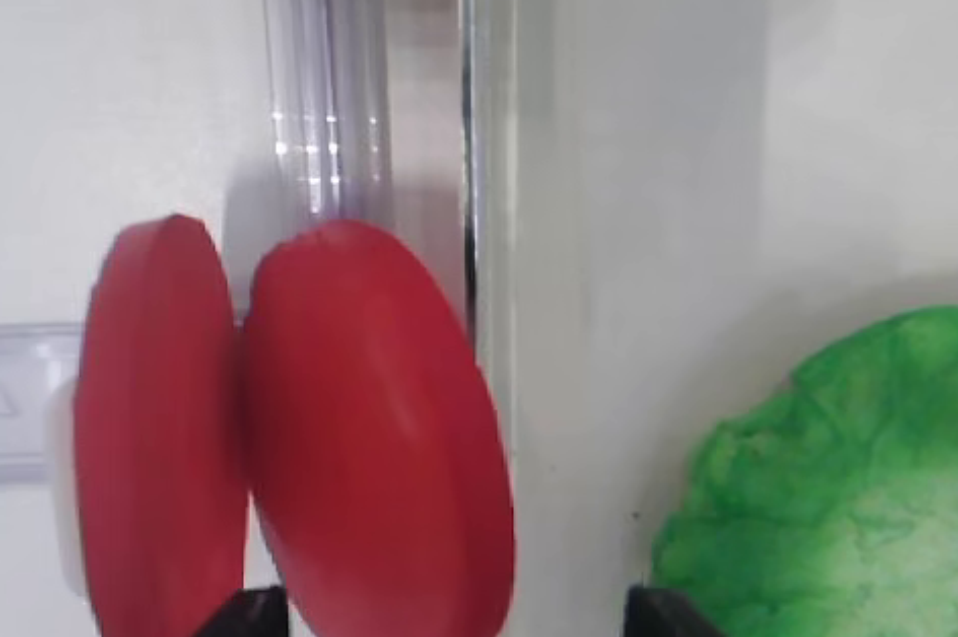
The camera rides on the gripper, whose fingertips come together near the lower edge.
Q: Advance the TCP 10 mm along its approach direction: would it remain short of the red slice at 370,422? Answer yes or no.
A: yes
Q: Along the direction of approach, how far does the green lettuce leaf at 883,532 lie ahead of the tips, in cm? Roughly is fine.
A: 8 cm
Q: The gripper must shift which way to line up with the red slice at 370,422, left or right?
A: left
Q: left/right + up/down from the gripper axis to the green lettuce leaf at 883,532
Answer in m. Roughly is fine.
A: right by 0.09 m, then down by 0.03 m
